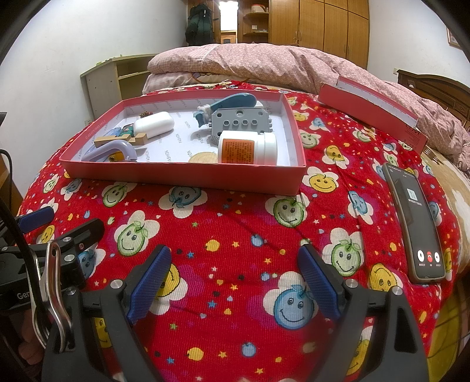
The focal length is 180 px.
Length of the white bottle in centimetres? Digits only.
4.3
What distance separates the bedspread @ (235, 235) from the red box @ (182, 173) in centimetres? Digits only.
6.2
